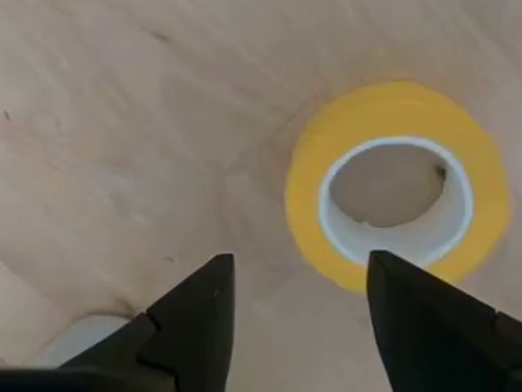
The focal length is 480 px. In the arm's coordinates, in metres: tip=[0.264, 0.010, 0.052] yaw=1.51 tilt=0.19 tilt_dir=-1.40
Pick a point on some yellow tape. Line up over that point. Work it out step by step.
Yellow tape: pixel (396, 204)
Spot straight below the gripper: (312, 208)
Error right in the image: about 0.027 m
Error up in the image: about -0.009 m
Image right, in the arm's axes = (cos(yaw), sin(yaw)) = (cos(1.51), sin(1.51)) = (0.061, 0.998)
Image up, in the arm's axes = (-sin(yaw), cos(yaw)) = (-0.998, 0.061)
Move = error right * image right + error up * image up = 0.027 * (0.061, 0.998) + (-0.009) * (-0.998, 0.061) = (0.011, 0.026) m
Goal = tip + move = (0.264, 0.010) + (0.011, 0.026) = (0.275, 0.036) m
Distance to move = sqrt(0.011^2 + 0.026^2) = 0.028 m
Lined up before the move (within 0.02 m)? 0.028 >= 0.02, so no
